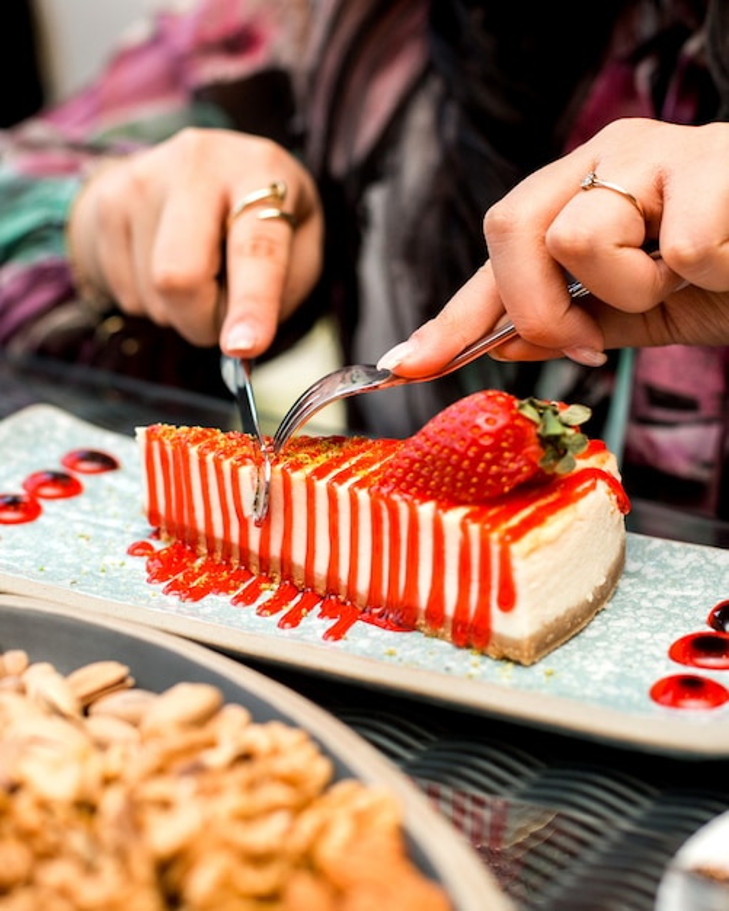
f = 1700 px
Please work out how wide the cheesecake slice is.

49 millimeters, roughly.

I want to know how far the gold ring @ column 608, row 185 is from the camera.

It's about 399 millimeters away.

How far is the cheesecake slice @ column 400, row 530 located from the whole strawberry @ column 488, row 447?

That's roughly 38 millimeters.

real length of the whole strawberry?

My estimate is 50 millimeters.

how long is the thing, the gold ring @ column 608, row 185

Around 17 millimeters long.

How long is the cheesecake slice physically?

Probably 120 millimeters.

